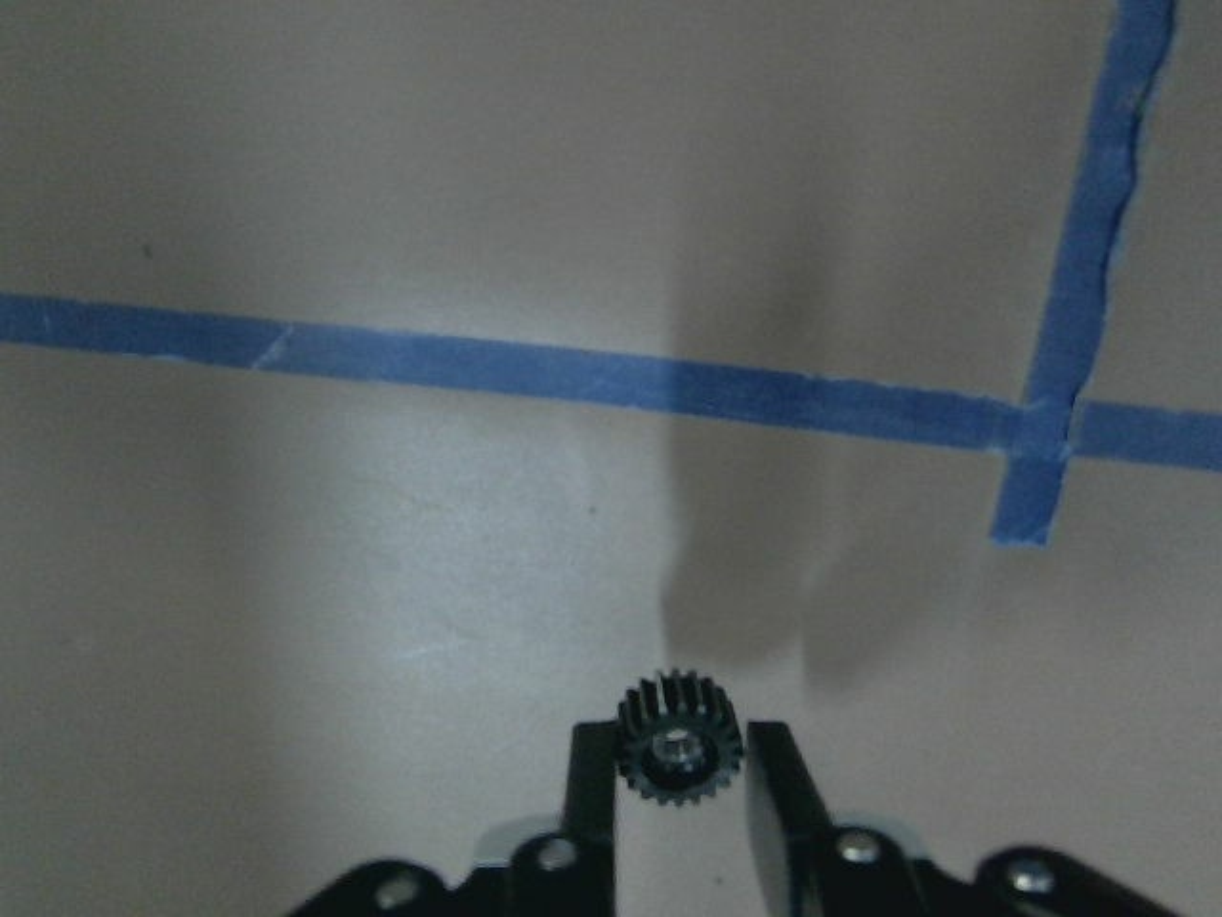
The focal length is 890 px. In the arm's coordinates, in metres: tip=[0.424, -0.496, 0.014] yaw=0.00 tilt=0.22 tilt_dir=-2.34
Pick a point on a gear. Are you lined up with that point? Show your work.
Gear: at (680, 740)
Going straight down, the gripper lands at: (680, 778)
Error right in the image ≈ 0.001 m
Error up in the image ≈ 0.009 m
Image right, in the arm's axes = (cos(yaw), sin(yaw)) = (cos(0.00), sin(0.00)) = (1.000, 0.000)
Image up, in the arm's axes = (-sin(yaw), cos(yaw)) = (0.000, 1.000)
Move = error right × image right + error up × image up = 0.001 × (1.000, 0.000) + 0.009 × (0.000, 1.000) = (0.001, 0.009) m
New position = tip + move = (0.424, -0.496) + (0.001, 0.009) = (0.425, -0.487) m
Distance to move = √(0.001² + 0.009²) = 0.009 m
Lined up (within 0.02 m)? 0.009 < 0.02, so yes
